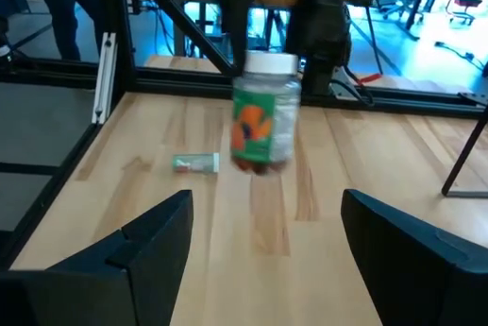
### Report the distance the bottle seen at (268, 85) lies ahead of the fingertips along the gripper's heading.
17.7 cm

### How far ahead of your fingertips is the white cap seen at (263, 62), counting only the way the gripper faces?
18.1 cm

### In image space from the wrist cam, does the gripper go up or down toward the bottle seen at (268, 85)?
up

